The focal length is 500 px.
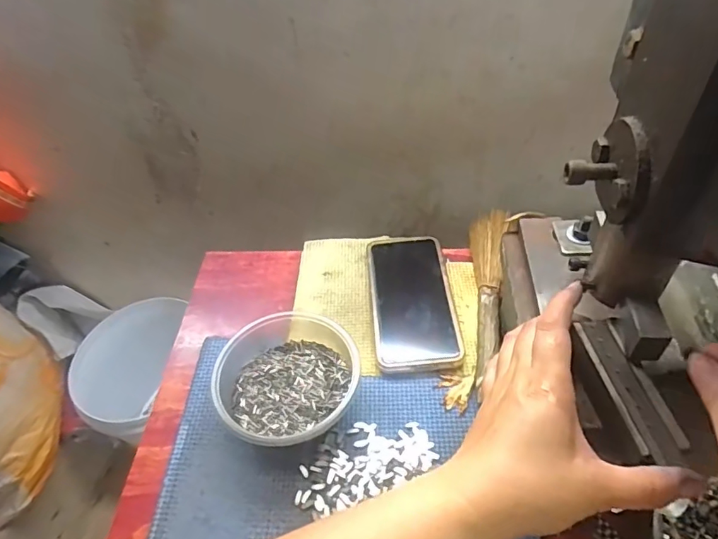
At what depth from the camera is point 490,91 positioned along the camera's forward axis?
54.9cm

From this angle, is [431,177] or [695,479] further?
[431,177]

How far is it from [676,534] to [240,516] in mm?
294

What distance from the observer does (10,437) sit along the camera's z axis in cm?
85.0

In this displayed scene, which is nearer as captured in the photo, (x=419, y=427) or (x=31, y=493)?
(x=419, y=427)

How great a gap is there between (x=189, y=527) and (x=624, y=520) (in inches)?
12.07

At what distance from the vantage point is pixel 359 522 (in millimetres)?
259

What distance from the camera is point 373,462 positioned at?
1.248 feet

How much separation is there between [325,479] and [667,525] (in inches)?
9.09

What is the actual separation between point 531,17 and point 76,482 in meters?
1.13

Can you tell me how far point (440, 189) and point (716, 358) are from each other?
449 millimetres

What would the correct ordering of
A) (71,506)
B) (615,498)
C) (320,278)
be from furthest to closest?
(71,506) → (320,278) → (615,498)

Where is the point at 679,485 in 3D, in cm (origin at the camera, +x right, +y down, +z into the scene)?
(16.4, 11.0, 25.4)

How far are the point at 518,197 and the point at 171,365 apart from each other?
1.442 ft

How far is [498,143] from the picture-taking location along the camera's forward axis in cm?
58.7

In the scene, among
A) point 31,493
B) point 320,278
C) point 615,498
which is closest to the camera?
point 615,498

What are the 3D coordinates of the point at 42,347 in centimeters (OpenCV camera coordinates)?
(-60.7, 14.9, 96.5)

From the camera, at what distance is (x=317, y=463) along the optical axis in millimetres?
386

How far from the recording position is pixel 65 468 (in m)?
0.98

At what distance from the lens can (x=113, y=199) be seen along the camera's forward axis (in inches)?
52.97

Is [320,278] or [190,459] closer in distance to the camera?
[190,459]

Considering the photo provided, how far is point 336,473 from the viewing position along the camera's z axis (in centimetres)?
38.0

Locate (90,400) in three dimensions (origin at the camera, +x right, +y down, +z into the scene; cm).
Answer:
(-56.9, 27.8, 106.6)
